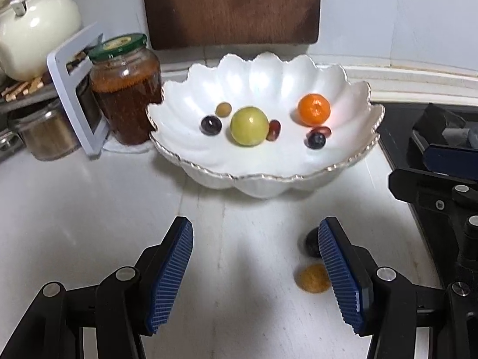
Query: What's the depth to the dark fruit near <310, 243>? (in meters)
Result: about 0.224 m
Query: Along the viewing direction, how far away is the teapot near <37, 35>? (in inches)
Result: about 10.0 in
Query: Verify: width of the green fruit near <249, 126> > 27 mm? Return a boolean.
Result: true
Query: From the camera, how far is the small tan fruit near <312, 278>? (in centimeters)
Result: about 19.6 cm
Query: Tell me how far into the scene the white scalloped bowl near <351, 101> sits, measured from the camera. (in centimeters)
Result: about 35.4 cm
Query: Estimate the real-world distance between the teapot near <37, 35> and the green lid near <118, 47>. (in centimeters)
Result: about 13.6 cm
